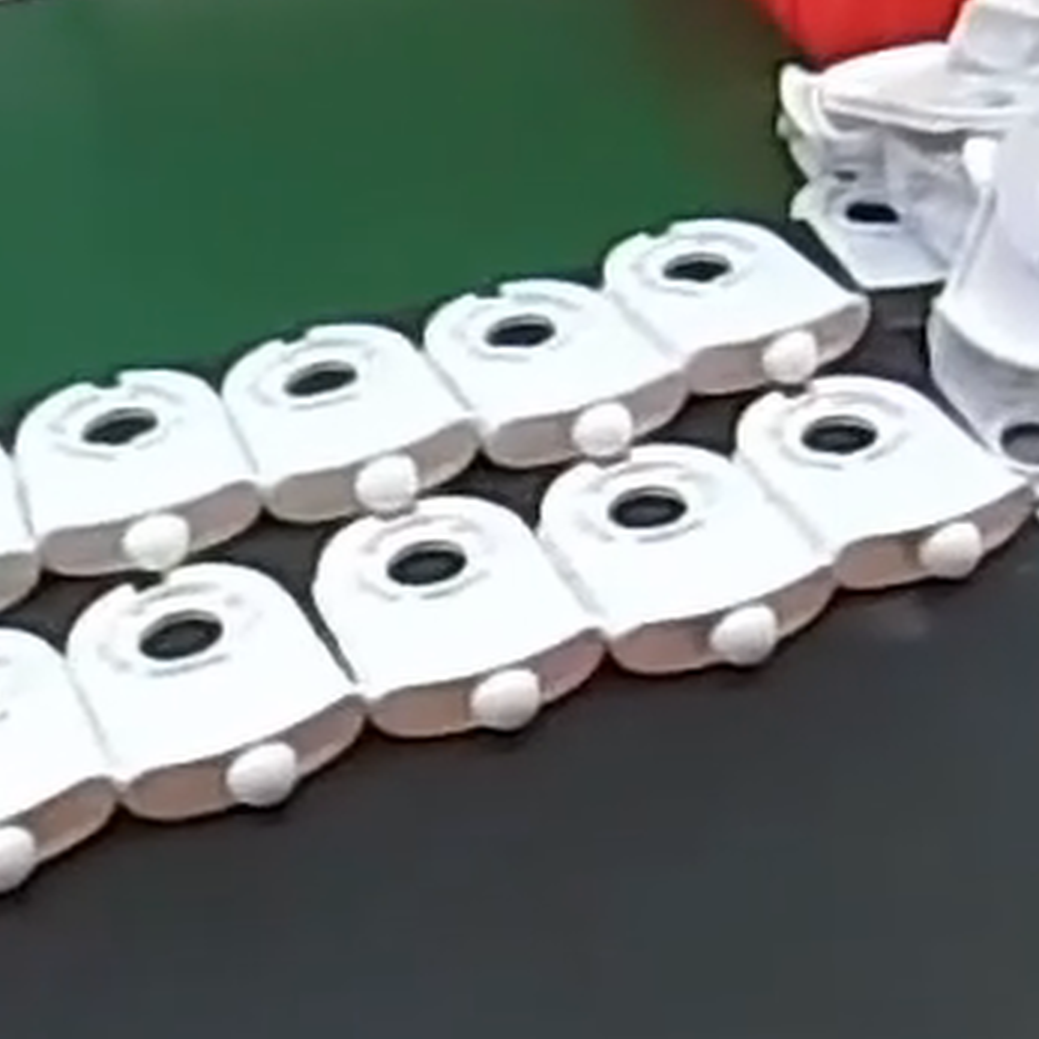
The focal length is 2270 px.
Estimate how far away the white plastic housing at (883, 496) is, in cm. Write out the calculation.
Edges: (809, 381), (968, 576)
Actual span ~ 6.7 cm
Apparent span = sqrt((968 - 809)**2 + (576 - 381)**2) = 252 px
Distance = focal length * actual span / apparent span = 2270 * 6.7 / 252 = 60.4 cm
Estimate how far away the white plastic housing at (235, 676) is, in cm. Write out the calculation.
Edges: (176, 570), (269, 809)
Actual span ~ 6.3 cm
Apparent span = sqrt((269 - 176)**2 + (809 - 570)**2) = 256 px
Distance = focal length * actual span / apparent span = 2270 * 6.3 / 256 = 55.9 cm
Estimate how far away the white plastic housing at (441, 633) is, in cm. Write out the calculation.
Edges: (322, 625), (596, 625)
Actual span ~ 6.9 cm
Apparent span = 596 - 322 = 274 px
Distance = focal length * actual span / apparent span = 2270 * 6.9 / 274 = 57.2 cm
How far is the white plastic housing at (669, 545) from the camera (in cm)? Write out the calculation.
Edges: (545, 551), (824, 553)
Actual span ~ 7.2 cm
Apparent span = sqrt((824 - 545)**2 + (553 - 551)**2) = 279 px
Distance = focal length * actual span / apparent span = 2270 * 7.2 / 279 = 58.6 cm
